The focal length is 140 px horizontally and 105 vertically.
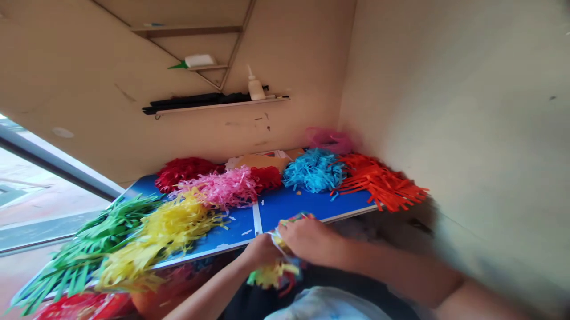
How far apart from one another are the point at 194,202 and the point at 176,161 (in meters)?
0.39

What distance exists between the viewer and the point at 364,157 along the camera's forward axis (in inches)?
25.75

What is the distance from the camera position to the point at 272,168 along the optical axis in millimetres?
691

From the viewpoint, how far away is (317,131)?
2.490 ft

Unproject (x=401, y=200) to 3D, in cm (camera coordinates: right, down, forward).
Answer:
(39.3, 18.8, 49.0)

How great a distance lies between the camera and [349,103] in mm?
726

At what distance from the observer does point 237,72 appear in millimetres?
553

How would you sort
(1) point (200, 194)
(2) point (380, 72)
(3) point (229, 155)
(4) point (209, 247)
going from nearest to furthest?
(4) point (209, 247)
(1) point (200, 194)
(2) point (380, 72)
(3) point (229, 155)

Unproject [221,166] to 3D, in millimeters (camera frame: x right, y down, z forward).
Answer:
(-368, 47, 772)

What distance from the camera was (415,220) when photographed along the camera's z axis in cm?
56.6

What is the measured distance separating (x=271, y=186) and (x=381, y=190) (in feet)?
1.41

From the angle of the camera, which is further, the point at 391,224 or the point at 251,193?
the point at 391,224

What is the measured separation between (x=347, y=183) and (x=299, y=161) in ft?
0.75

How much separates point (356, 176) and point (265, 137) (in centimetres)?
54.5

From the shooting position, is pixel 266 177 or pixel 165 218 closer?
pixel 165 218

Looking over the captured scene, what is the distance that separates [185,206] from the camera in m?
0.48

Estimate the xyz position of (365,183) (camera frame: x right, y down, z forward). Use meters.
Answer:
(0.309, 0.127, 0.561)

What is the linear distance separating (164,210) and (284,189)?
0.41 meters

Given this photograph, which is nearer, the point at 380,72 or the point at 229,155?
the point at 380,72

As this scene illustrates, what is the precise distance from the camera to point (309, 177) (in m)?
0.58

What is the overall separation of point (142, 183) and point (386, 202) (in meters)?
1.09

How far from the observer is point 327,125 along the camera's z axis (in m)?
0.86

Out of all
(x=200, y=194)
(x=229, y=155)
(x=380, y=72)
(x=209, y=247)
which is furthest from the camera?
(x=229, y=155)
